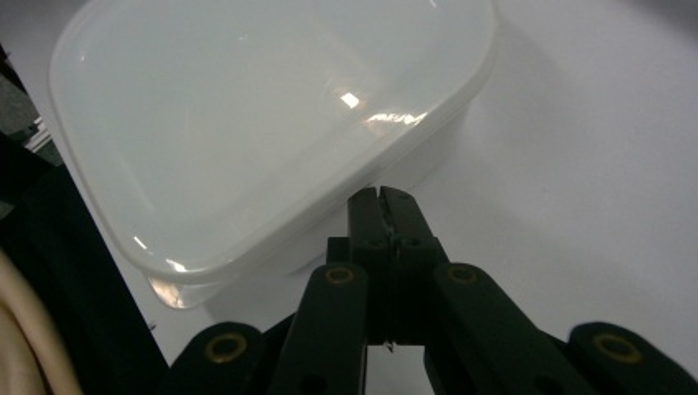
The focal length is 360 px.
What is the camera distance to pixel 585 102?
5.76 inches

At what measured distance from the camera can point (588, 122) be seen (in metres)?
0.144

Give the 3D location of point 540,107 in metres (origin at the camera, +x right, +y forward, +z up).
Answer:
(0.081, 0.150, 0.038)

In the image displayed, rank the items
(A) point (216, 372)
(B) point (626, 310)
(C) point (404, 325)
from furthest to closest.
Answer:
(B) point (626, 310), (C) point (404, 325), (A) point (216, 372)

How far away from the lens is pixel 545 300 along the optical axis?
13.2 centimetres

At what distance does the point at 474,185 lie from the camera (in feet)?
0.483

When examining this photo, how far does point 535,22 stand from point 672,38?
0.171 feet

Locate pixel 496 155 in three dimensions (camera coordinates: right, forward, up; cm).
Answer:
(6.1, 14.8, 1.7)

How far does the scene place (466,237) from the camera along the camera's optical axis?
14.3 cm

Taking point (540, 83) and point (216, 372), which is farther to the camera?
point (540, 83)

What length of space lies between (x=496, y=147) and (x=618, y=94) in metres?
0.053

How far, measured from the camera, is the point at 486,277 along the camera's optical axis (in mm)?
71

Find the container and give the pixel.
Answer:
(262, 106)

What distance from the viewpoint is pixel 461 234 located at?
0.144 metres

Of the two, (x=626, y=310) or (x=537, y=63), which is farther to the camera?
(x=537, y=63)

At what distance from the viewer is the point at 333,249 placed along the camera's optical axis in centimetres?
9.0

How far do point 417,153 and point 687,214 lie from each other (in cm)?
10.0

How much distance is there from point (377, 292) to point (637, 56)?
0.154 m
